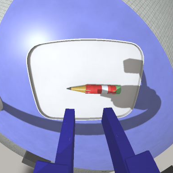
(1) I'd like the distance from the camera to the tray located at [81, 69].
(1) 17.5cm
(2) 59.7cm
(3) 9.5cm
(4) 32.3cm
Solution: 1
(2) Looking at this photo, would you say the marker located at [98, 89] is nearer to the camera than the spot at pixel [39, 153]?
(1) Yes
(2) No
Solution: 1
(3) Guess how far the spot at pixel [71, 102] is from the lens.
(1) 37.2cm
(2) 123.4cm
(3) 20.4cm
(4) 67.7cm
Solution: 3
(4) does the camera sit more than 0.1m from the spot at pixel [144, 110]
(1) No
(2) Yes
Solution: 2
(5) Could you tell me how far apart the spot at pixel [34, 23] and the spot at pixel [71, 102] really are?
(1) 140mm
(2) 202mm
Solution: 2
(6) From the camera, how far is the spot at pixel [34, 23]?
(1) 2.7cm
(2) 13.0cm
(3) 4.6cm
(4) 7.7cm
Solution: 2
